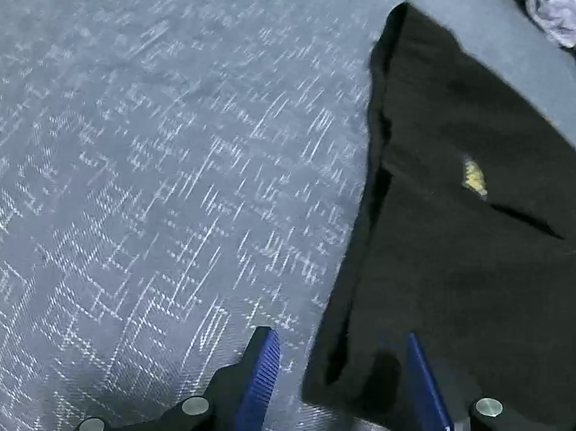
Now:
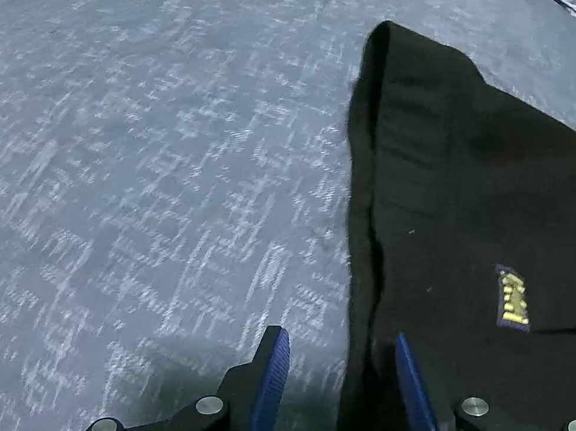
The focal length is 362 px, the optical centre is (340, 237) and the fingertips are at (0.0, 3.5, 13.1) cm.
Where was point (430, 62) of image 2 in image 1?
[428, 35]
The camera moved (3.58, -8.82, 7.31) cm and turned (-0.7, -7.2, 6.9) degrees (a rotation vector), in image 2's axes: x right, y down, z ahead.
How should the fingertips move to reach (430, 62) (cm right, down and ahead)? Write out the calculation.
Same point in image 1: (428, 35)
Lens distortion: too large to triangulate
Depth by eye ≈ 18.6 cm
Right of the camera ≈ 5.2 cm
Down from the camera ≈ -10.1 cm
Offset = (right, down, depth) − fingertips = (5.2, -10.1, 18.6) − (0.0, 3.5, 13.1) = (5.2, -13.6, 5.5) cm
Between the fingers? no
